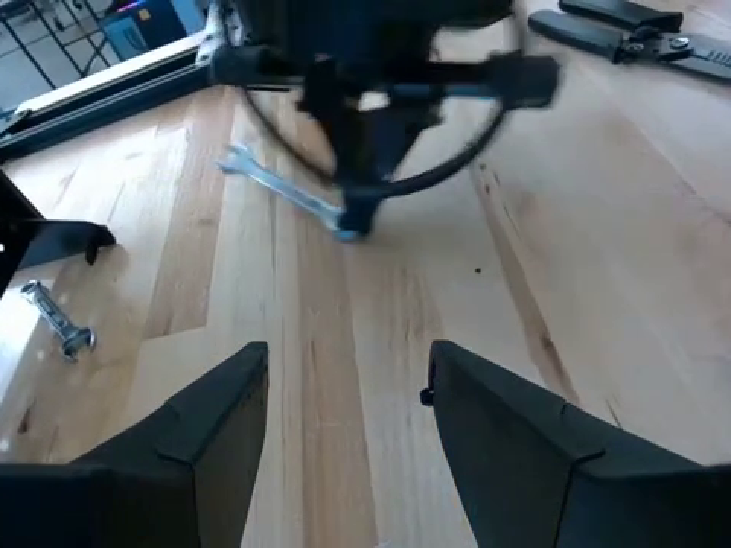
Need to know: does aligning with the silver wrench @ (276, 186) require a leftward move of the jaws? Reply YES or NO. YES
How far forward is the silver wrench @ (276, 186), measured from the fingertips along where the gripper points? 0.259 meters
